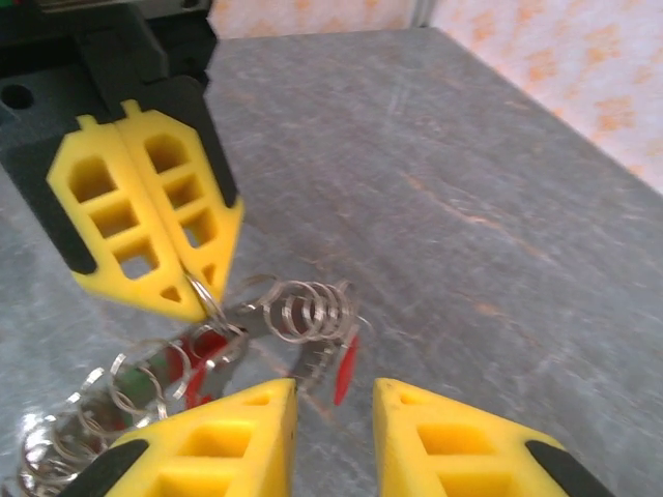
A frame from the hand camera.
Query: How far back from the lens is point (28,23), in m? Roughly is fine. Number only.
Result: 0.09
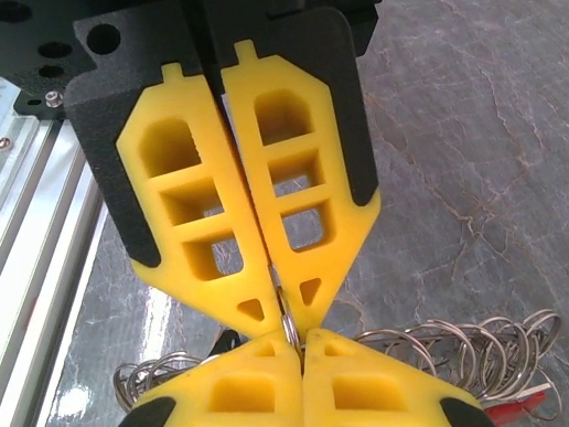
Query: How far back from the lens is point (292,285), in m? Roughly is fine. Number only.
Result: 0.09
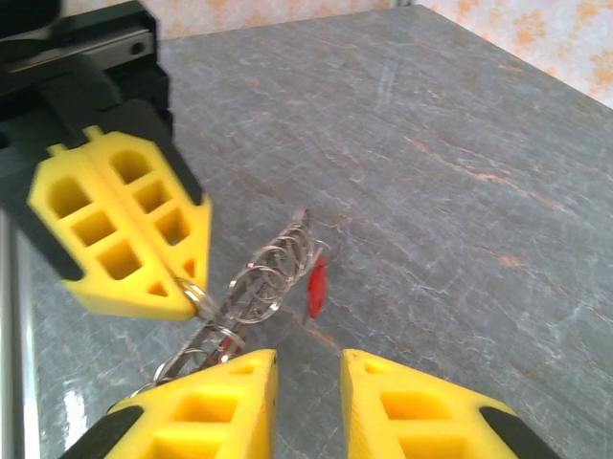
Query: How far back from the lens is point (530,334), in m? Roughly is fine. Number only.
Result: 0.28
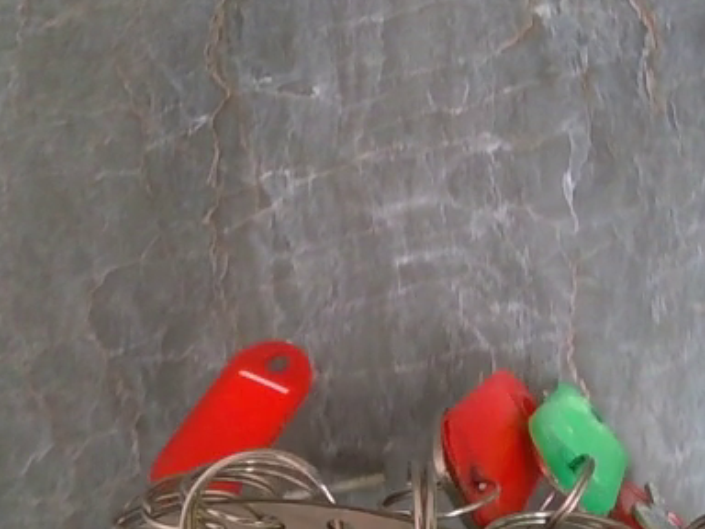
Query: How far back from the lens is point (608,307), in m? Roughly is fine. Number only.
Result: 0.17
